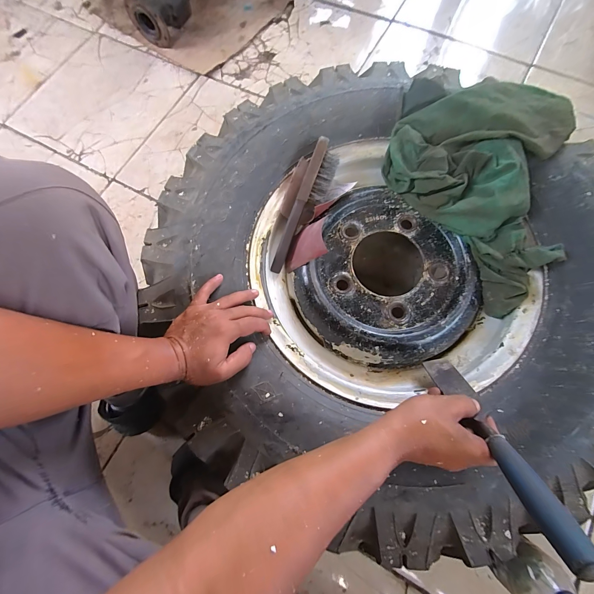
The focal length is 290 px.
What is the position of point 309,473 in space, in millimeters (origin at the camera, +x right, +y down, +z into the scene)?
(11, 159, 259)

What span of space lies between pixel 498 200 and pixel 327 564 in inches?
25.55

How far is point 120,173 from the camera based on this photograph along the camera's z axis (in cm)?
73.0

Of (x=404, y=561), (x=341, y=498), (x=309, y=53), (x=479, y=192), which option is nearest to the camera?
(x=341, y=498)

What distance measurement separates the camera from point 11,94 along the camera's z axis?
0.83 meters

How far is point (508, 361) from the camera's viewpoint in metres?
0.41

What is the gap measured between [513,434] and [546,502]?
5.45 inches

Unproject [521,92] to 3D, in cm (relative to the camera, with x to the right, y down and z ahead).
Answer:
(36.5, -33.2, 46.6)

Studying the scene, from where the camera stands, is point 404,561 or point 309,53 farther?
point 309,53

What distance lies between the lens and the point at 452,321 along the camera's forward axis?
1.411 ft

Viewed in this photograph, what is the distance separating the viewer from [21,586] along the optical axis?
0.21 m

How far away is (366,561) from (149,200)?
2.859 ft

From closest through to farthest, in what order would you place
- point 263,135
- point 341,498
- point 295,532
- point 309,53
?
point 295,532, point 341,498, point 263,135, point 309,53

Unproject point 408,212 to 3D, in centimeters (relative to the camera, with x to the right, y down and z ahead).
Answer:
(19.2, -14.6, 49.6)

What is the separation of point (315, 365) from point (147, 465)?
0.41 m

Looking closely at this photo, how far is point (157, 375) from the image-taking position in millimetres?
319

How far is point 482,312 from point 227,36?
1024mm

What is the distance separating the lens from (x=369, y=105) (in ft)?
1.62

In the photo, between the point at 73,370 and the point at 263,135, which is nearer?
the point at 73,370

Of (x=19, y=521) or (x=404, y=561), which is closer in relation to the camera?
(x=19, y=521)

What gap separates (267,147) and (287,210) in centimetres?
10.7

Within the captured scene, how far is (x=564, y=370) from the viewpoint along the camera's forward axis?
14.61 inches

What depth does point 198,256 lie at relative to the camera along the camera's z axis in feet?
1.41
